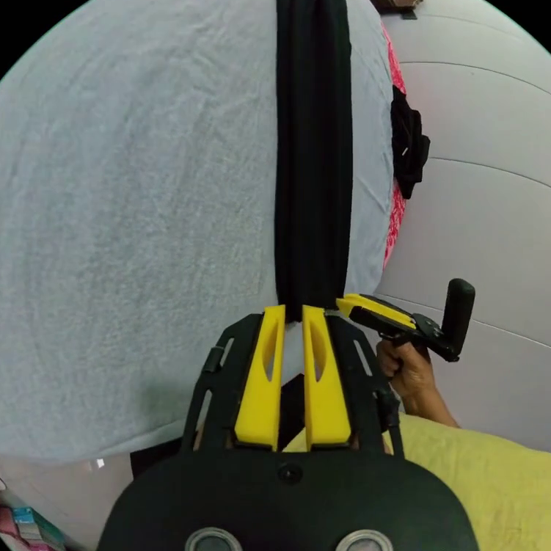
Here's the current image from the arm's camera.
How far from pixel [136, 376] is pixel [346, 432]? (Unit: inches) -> about 6.1 in
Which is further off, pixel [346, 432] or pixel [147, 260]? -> pixel [147, 260]
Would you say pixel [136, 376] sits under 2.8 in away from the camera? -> no
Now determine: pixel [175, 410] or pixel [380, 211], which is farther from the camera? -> pixel [380, 211]
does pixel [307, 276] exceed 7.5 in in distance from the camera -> yes
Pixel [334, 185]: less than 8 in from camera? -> no
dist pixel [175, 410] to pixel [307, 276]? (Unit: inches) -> about 8.4 in
